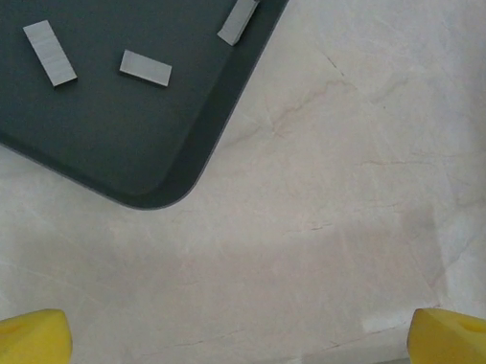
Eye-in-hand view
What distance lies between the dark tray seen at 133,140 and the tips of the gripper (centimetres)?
14.0
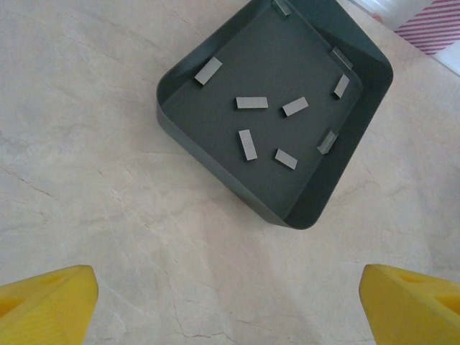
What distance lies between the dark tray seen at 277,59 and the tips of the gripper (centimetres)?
30.1
